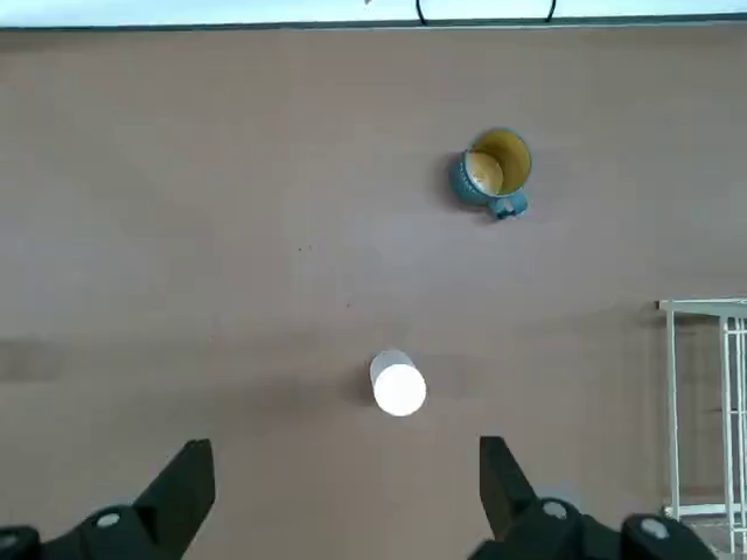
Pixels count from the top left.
Question: How far ahead of your fingertips is the white lid, counting only the way the gripper faces? Use a full sentence.
Answer: The white lid lies ahead of the gripper tips, along the gripper axis, by 326 millimetres.

Question: What's the lateral misalignment of the white lid relative to the jaws? Use a full sentence.
Answer: Compared with the fingertips, the white lid sits off to the side by 35 millimetres to the right.

